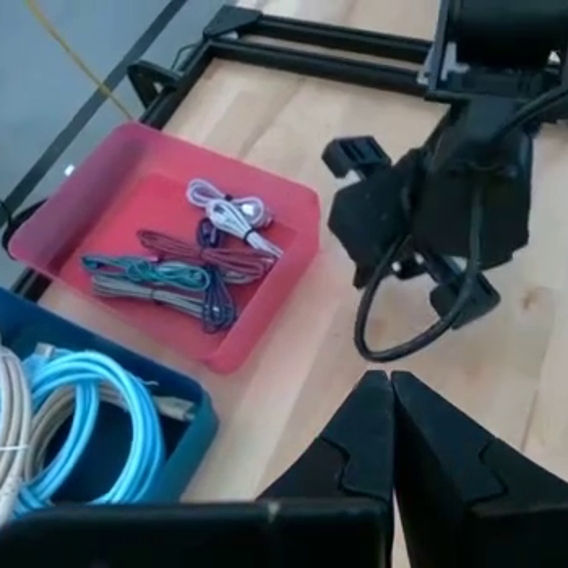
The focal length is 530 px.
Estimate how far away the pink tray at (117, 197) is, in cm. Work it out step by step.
Physical span ~ 19.0 cm
Edges: (122, 317), (216, 154)
Span in the image = sqrt((216 - 122)**2 + (317 - 154)**2) = 188 px
Depth = focal length * physical span / span in the image = 530 * 19.0 / 188 = 53.6 cm
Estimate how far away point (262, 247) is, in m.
0.513
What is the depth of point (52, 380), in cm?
41.2
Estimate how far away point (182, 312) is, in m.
0.509
